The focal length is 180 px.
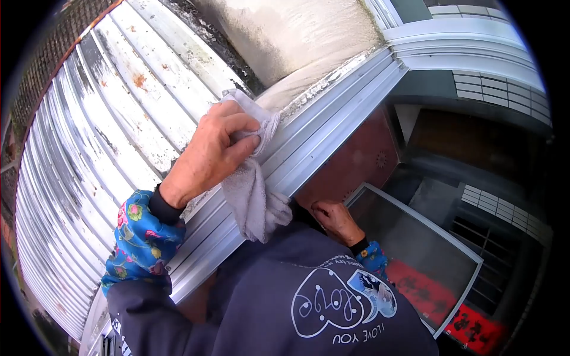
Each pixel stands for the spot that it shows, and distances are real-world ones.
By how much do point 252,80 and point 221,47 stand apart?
1.223ft

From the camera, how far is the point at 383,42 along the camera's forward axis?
347 millimetres

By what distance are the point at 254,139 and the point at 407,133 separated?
199.2cm

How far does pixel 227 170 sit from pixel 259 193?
0.233 ft

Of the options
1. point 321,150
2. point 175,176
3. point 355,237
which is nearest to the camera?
point 175,176

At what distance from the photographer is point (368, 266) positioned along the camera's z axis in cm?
34.0

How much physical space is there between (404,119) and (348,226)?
67.06 inches

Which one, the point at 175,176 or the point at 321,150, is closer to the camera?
the point at 175,176

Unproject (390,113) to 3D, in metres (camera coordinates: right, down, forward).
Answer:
(1.096, -0.680, 1.447)

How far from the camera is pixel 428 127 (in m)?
1.278

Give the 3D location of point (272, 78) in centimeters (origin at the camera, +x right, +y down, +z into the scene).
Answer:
(-3.5, -64.2, 100.1)

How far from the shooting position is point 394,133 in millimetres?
1569

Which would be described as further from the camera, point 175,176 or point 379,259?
point 379,259

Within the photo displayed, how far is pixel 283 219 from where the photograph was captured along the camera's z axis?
0.970 ft

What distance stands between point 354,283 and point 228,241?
0.214 meters

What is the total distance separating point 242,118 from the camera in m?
0.212

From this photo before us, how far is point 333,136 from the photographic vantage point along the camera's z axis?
33.4 cm

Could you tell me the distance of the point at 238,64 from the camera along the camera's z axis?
1.127 metres

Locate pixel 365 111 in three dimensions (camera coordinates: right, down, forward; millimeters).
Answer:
(190, -155, 345)

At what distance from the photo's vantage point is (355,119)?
1.119 ft

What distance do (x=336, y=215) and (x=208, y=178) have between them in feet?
0.991

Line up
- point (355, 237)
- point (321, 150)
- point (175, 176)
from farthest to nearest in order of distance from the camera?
point (355, 237)
point (321, 150)
point (175, 176)
